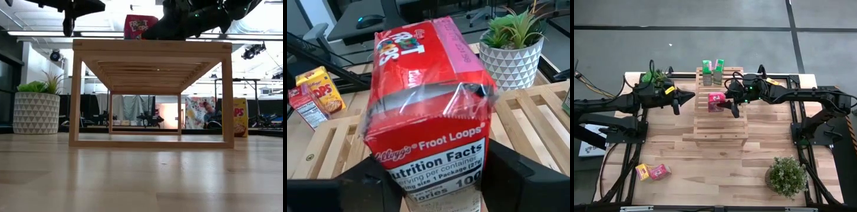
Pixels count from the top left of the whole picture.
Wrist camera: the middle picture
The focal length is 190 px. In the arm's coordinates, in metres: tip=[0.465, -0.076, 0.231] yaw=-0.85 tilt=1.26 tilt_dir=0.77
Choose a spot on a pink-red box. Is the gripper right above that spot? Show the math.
Pink-red box: at (428, 100)
Where the gripper would land: (441, 138)
Error right in the picture ≈ -0.001 m
Error up in the picture ≈ -0.028 m, after correcting for the viewing angle (in raw pixels, the point is above the landing spot)
Picture right, in the arm's axes = (cos(yaw), sin(yaw)) = (cos(-0.85), sin(-0.85)) = (0.660, -0.751)
Picture up, in the arm's axes = (-sin(yaw), cos(yaw)) = (0.751, 0.660)
Move = error right · picture right + error up · picture up = -0.001 · (0.660, -0.751) + (-0.028) · (0.751, 0.660) = (-0.022, -0.018) m
Goal = tip + move = (0.465, -0.076) + (-0.022, -0.018) = (0.443, -0.094) m
Length of the move = √((-0.022)² + (-0.018)²) = 0.028 m
Lined up (within 0.02 m)? 0.028 ≥ 0.02, so no
